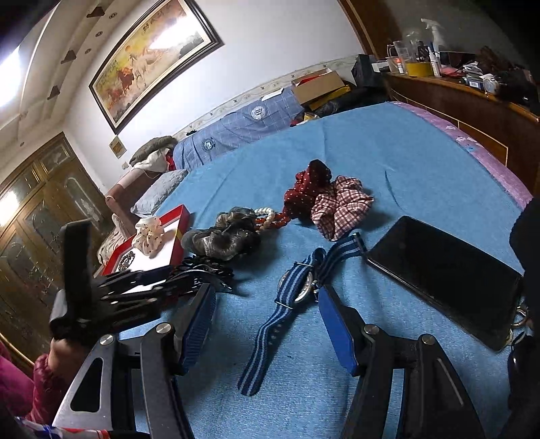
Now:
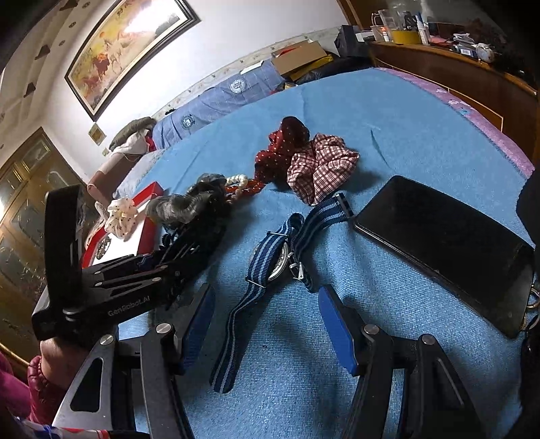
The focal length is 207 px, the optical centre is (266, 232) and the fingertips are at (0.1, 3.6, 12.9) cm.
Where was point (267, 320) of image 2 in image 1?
[291, 335]
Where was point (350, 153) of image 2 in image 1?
[366, 197]
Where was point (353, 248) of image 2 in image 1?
[365, 278]
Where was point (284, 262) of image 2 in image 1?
[308, 288]
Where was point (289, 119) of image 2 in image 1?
[315, 162]
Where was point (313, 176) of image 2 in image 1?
[334, 215]
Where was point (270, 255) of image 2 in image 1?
[297, 282]
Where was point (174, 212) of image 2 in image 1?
[216, 250]
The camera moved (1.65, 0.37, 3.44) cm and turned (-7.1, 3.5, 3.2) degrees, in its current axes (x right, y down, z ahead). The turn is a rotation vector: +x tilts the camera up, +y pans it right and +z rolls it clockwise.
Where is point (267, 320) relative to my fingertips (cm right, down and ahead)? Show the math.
Same point in image 1: (291, 335)
Lens distortion: too large to triangulate
Depth by eye ≈ 14.6 cm
Right of the camera ≈ 0.0 cm
Down from the camera ≈ 6.6 cm
From the fingertips = (right, down, depth) − fingertips = (0.0, 6.6, 14.6) − (0.1, 3.6, 12.9) = (-0.1, 3.0, 1.7) cm
If I closed now, would that point be between the fingertips? no
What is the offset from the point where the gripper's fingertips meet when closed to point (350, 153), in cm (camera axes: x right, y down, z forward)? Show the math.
Same point in image 1: (366, 197)
Lens distortion: too large to triangulate
Depth by eye ≈ 17.3 cm
Right of the camera ≈ 7.8 cm
Down from the camera ≈ -7.4 cm
From the fingertips = (right, down, depth) − fingertips = (7.8, -7.4, 17.3) − (0.1, 3.6, 12.9) = (7.7, -11.0, 4.4) cm
If I closed now, would that point be between the fingertips? no
